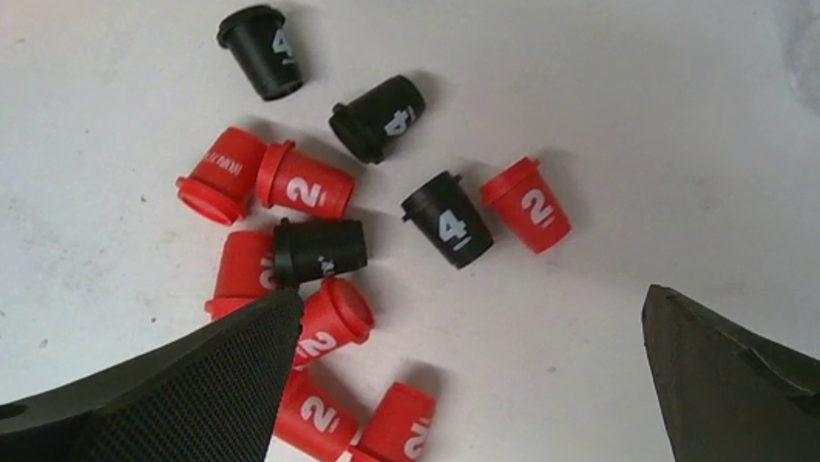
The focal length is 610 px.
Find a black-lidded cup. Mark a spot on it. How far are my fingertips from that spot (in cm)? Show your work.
Where the fingertips would meet: pixel (449, 307), depth ≈ 14.9 cm
Black-lidded cup: pixel (439, 207), depth ≈ 28.7 cm
Ahead = object depth - fingertip depth = 28.7 - 14.9 = 13.8 cm
Right of the fingertips ≈ -1.0 cm
Down from the fingertips ≈ -3.0 cm
Straight-line distance = √(ahead² + right² + down²) = √(13.8² + (-1.0)² + (-3.0)²) = 14.2 cm
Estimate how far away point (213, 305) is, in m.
0.280
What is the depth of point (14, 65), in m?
0.330
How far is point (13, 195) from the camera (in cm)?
32.0
